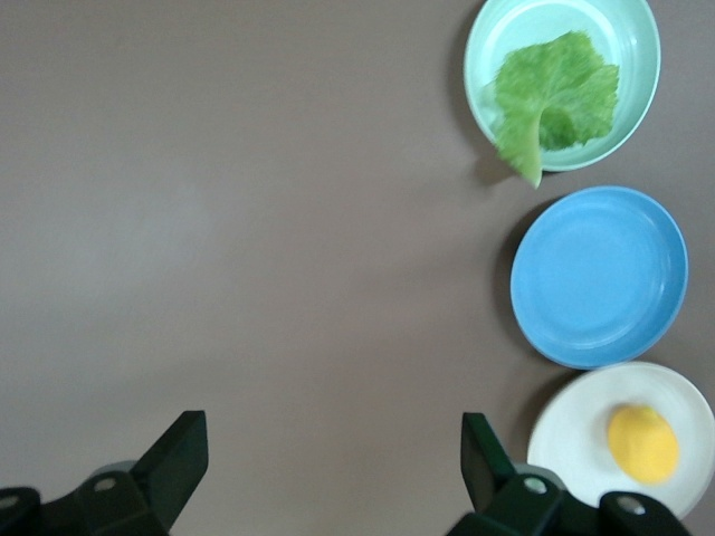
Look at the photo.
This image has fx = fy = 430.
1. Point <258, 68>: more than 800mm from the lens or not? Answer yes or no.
no
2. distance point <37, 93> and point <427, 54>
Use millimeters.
roughly 385mm
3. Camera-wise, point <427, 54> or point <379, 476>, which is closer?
point <427, 54>
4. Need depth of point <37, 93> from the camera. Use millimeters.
roughly 418mm
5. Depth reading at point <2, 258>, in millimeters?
roughly 438mm
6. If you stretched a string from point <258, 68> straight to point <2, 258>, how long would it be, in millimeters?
roughly 324mm
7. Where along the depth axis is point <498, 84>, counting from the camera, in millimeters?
roughly 430mm
